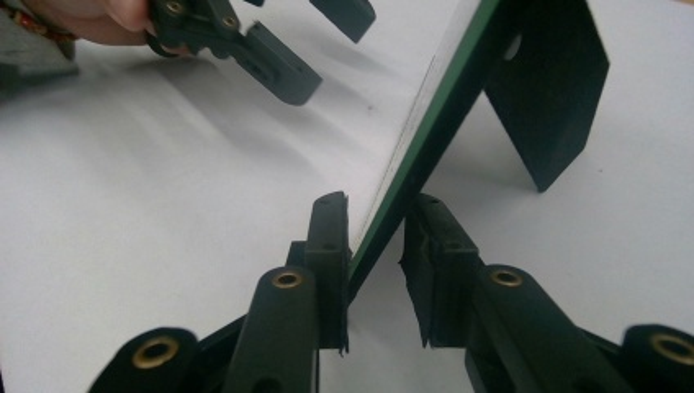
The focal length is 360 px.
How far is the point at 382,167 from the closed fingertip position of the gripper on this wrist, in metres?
0.08

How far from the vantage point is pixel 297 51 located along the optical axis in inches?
10.58

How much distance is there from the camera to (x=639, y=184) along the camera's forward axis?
0.18 m

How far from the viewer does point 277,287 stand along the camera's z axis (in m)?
0.07

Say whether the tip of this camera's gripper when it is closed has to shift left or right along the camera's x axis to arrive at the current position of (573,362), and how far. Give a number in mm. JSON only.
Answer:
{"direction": "right", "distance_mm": 23}

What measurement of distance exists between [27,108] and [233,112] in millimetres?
135

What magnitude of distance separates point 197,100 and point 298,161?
9.2 centimetres

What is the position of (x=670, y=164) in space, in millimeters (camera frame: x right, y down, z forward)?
(169, -16, 184)

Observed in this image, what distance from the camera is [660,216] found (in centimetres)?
16.3

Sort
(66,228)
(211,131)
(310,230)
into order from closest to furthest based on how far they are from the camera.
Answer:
1. (310,230)
2. (66,228)
3. (211,131)

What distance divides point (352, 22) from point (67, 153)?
18.3 centimetres

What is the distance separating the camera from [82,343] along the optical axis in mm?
132

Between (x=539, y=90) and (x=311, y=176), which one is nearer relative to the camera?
(x=539, y=90)

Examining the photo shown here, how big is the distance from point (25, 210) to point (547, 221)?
0.25 m

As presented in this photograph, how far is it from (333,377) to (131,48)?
288 millimetres

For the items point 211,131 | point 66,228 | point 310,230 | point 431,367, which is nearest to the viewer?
point 310,230

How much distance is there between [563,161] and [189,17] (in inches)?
7.28

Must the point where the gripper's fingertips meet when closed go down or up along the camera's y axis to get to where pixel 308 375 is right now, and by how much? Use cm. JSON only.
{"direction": "down", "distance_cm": 1.8}

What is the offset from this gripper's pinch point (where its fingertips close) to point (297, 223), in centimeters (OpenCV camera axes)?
(-3.2, 0.6, 5.3)

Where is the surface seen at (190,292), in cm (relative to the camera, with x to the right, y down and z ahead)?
(-6.3, 3.9, 14.4)

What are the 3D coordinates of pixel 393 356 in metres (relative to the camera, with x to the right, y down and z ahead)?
(0.017, 0.057, 0.127)

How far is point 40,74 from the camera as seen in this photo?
0.25m

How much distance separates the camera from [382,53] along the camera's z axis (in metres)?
0.26

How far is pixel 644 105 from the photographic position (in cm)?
21.6

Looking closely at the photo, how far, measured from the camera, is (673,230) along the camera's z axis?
15.8cm

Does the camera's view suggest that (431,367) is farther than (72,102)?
No

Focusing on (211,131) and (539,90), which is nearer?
(539,90)
